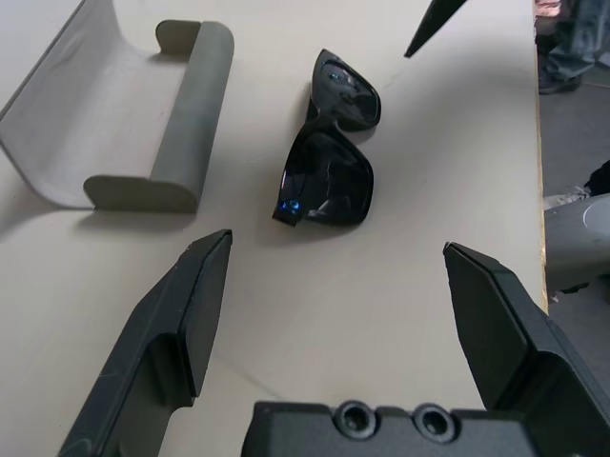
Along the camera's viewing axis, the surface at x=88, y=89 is 9.4 inches out.
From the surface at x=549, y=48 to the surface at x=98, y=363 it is 76.7 inches.
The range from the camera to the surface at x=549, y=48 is 60.7 inches.
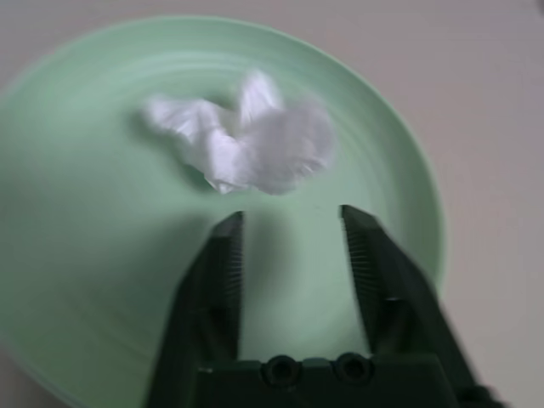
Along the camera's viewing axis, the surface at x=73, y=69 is 5.9 inches out.
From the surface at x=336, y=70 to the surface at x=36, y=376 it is 7.8 inches.
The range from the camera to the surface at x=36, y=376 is 4.4 inches.
